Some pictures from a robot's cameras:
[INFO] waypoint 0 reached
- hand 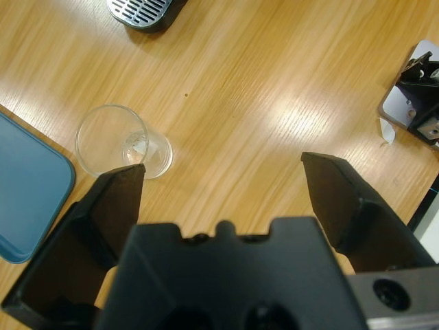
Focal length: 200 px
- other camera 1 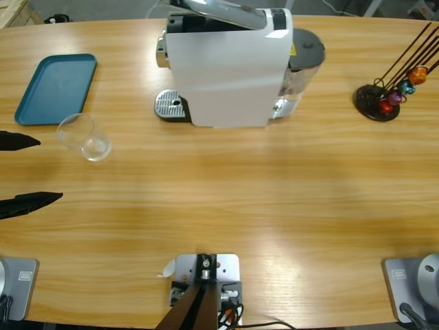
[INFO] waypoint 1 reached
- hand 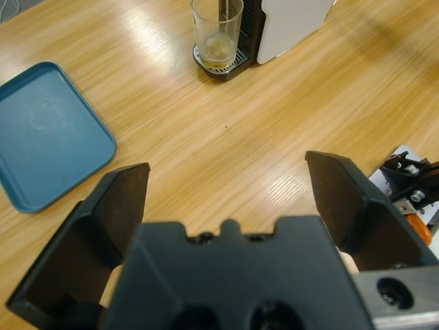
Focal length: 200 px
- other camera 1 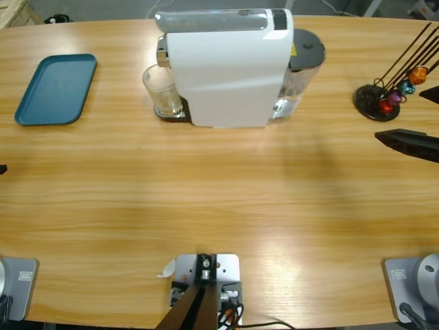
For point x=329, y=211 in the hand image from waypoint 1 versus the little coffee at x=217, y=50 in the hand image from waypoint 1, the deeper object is the little coffee at x=217, y=50 in the hand image from waypoint 1.
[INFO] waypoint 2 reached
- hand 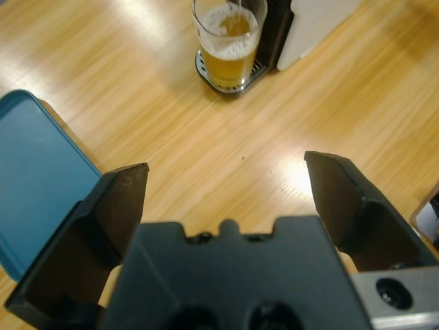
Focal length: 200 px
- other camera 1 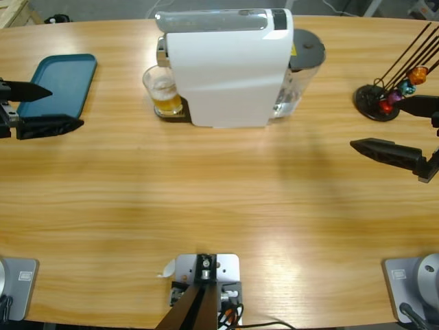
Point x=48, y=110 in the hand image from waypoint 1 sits 34.0 centimeters from the camera.
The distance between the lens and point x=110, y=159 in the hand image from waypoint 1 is 32.1 centimeters.
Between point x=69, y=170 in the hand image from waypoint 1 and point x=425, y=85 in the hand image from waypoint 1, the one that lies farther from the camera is point x=425, y=85 in the hand image from waypoint 1.
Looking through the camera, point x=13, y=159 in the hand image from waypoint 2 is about 28.0 centimeters away.
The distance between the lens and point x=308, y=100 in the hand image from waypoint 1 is 37.1 centimeters.
